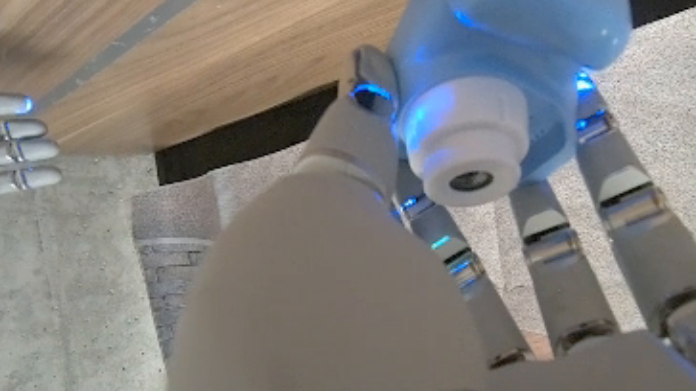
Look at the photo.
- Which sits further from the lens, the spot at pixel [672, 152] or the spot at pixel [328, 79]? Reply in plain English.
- The spot at pixel [328, 79] is further.
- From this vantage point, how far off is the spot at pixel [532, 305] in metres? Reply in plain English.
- 0.395 m or so.
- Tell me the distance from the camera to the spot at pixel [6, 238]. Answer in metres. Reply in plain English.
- Depth: 0.769 m.
